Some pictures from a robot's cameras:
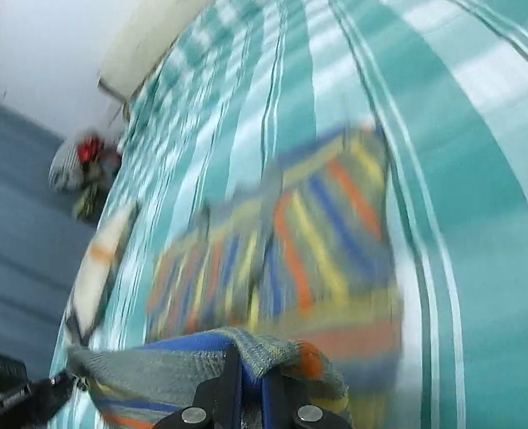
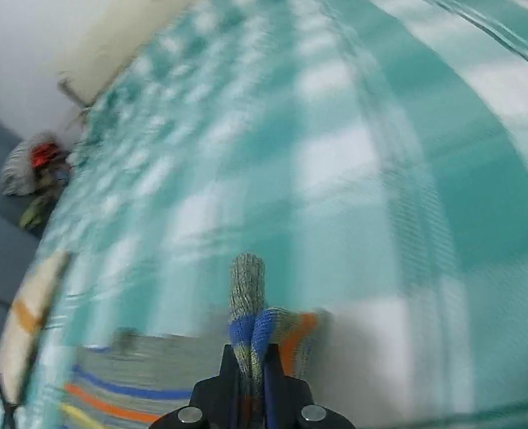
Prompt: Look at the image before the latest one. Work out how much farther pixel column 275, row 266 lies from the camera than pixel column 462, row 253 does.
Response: around 11.6 cm

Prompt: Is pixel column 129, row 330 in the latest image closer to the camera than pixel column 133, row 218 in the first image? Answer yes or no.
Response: yes

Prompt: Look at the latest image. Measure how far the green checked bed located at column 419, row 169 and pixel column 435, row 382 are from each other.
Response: around 13.8 cm

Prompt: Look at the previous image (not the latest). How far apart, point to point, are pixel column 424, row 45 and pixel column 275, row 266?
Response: around 30.5 cm

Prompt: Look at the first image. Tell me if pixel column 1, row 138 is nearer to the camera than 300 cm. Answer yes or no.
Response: yes

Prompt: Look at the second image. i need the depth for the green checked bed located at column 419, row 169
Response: around 19.6 cm

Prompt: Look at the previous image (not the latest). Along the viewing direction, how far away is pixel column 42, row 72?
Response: around 172.1 cm

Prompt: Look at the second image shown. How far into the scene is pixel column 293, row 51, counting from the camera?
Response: around 53.0 cm

